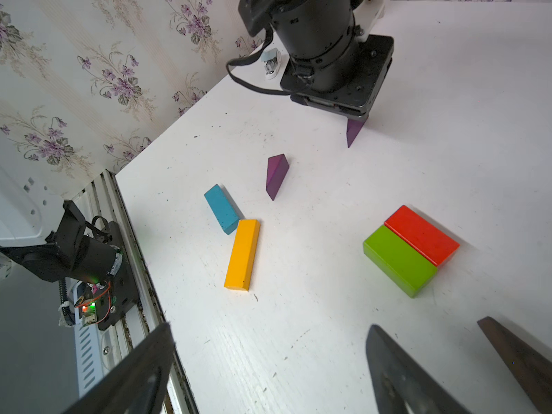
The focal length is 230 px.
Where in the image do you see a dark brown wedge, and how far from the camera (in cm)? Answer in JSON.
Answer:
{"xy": [521, 358], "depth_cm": 17.7}

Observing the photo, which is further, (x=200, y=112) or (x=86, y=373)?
(x=200, y=112)

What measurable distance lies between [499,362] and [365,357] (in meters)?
0.101

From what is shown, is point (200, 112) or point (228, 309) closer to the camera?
point (228, 309)

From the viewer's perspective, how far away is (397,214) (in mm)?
253

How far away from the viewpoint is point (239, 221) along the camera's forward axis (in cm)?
33.6

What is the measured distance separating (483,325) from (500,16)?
449 millimetres

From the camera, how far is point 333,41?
18.2 cm

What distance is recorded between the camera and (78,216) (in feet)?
1.056

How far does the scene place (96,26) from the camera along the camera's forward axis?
1.453ft

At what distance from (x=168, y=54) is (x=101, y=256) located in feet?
1.532

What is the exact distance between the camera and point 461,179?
0.278 m

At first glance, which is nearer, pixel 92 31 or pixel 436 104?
pixel 436 104

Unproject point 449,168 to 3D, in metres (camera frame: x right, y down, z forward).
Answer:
(0.205, -0.043, 0.289)

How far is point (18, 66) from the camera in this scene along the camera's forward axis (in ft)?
1.316

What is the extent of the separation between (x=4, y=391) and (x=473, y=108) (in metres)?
0.795

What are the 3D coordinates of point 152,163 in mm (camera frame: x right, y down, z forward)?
(-288, -93, 521)

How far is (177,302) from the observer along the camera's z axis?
1.057ft
